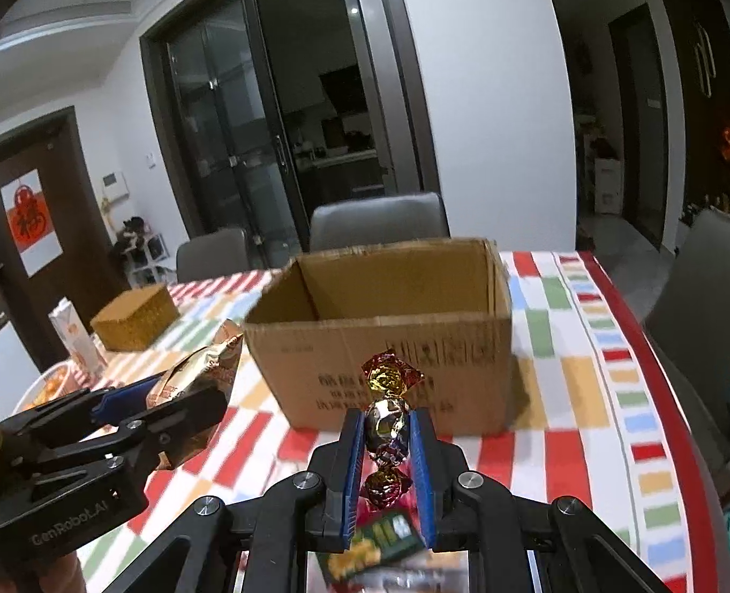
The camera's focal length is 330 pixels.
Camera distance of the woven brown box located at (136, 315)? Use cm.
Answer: It's 61.5 centimeters away.
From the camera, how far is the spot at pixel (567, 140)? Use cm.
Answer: It's about 103.5 centimeters away.
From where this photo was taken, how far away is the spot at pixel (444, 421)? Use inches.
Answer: Its depth is about 11.2 inches.
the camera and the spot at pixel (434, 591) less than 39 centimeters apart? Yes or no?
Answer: yes
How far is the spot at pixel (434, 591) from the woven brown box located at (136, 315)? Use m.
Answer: ~0.743 meters
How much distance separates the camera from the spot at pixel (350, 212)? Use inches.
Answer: I'd say 33.4 inches.
